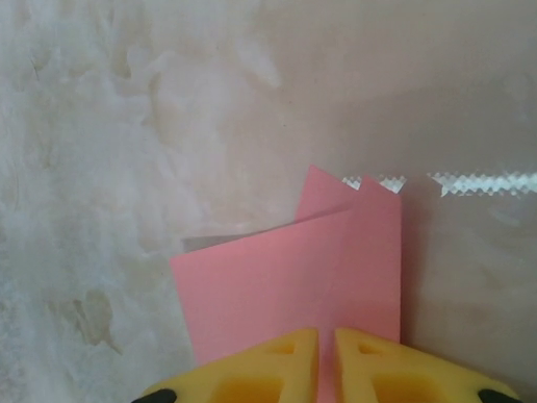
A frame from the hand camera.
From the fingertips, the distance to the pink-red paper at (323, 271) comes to 1.7 cm.
